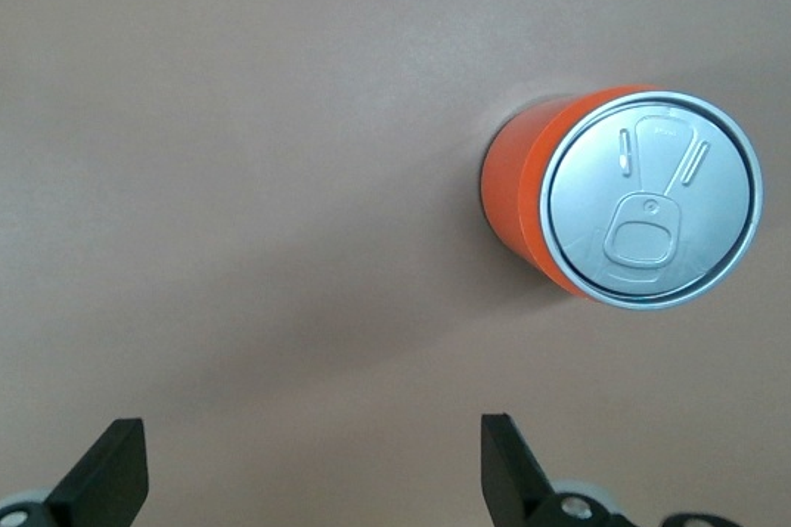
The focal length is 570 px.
is the orange can seen at (x=526, y=192) more right than the gripper fingers
Write 1 for yes and 0 for no.
=> 1
To have my jaws aim straight at the orange can seen at (x=526, y=192), which way in my camera view: up or down?
=> up
How far does the camera sit from the orange can seen at (x=526, y=192) (inches)?
=> 18
